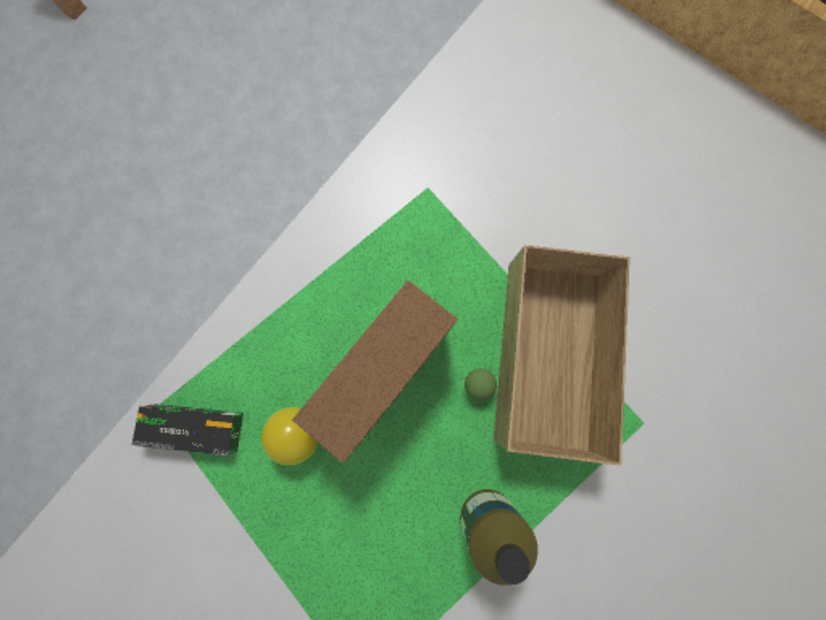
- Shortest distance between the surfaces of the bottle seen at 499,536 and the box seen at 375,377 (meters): 0.145
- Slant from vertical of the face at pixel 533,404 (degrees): 90
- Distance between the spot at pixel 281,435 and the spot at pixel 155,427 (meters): 0.167
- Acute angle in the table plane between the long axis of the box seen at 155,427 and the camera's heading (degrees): 84
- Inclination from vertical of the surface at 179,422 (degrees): 90
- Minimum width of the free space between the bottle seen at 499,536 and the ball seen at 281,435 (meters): 0.191
